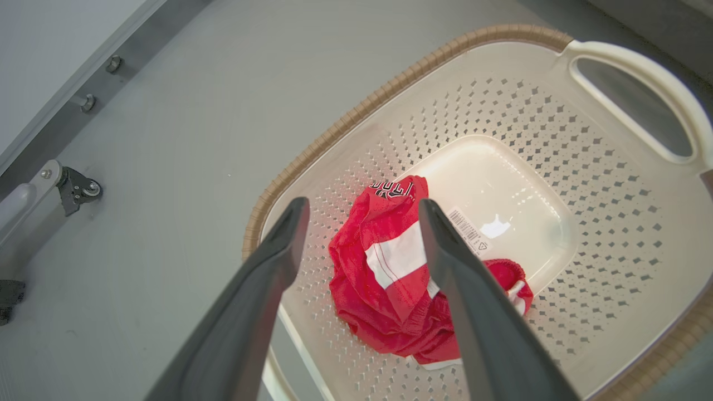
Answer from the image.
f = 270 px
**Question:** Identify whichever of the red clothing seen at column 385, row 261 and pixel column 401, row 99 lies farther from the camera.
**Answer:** The red clothing seen at column 385, row 261

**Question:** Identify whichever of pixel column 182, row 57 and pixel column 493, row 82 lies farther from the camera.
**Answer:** Pixel column 182, row 57

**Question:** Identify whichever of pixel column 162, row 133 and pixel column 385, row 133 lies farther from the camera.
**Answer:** Pixel column 162, row 133

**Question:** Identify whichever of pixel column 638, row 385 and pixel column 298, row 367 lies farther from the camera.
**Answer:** Pixel column 298, row 367

